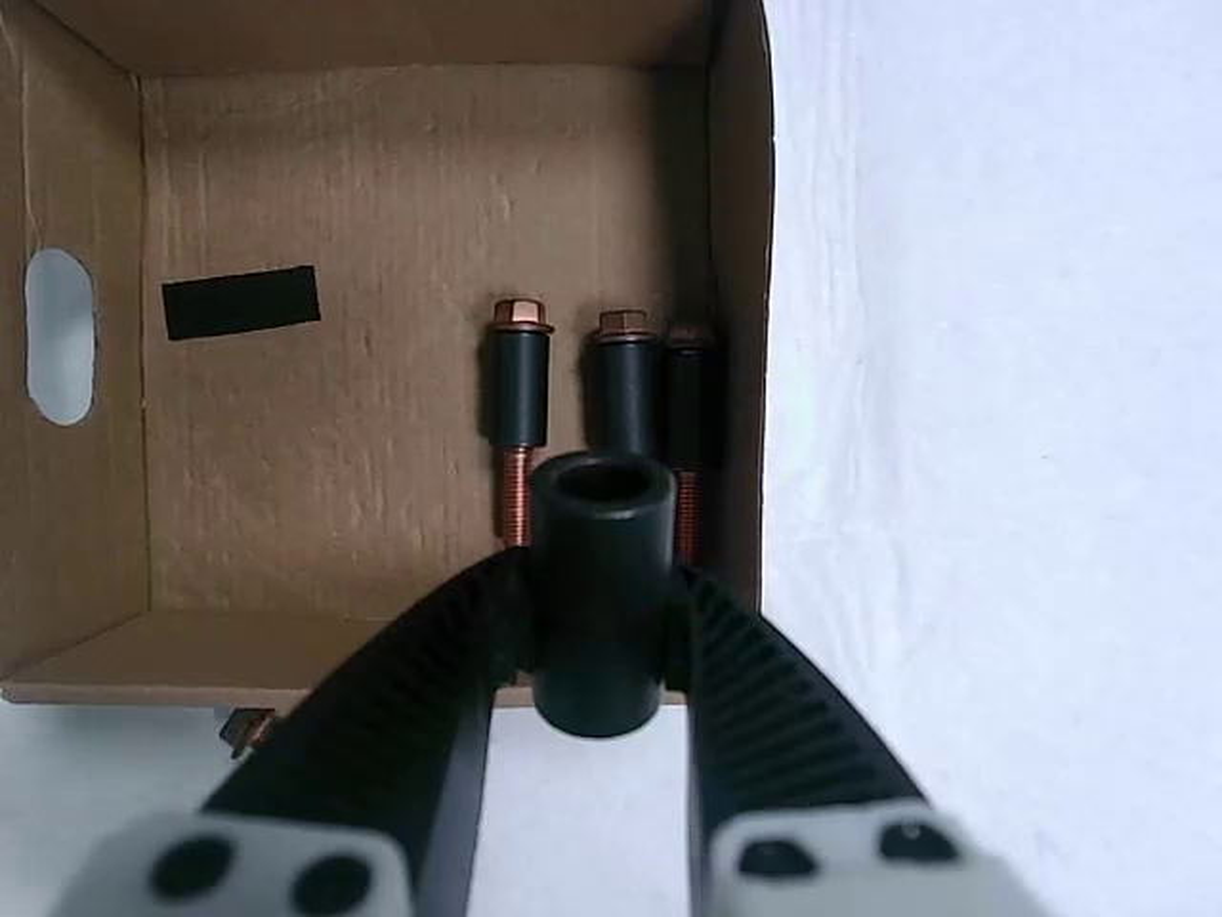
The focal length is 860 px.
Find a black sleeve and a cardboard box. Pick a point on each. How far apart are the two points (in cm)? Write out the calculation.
Black sleeve: pixel (602, 623), depth ≈ 12.4 cm
Cardboard box: pixel (736, 289), depth ≈ 23.0 cm
Difference across the image ≈ 7.6 cm
Depth difference = 23.0 - 12.4 = 10.6 cm
Straight-line distance = sqrt(difference across the image^2 + depth difference^2) = sqrt(7.6^2 + 10.6^2) = 13.0 cm
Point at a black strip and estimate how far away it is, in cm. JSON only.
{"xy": [237, 300], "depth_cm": 26.4}
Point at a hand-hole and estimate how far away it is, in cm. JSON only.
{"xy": [56, 337], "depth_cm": 27.1}
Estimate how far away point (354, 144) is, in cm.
26.0
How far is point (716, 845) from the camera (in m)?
0.08
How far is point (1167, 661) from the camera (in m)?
0.26
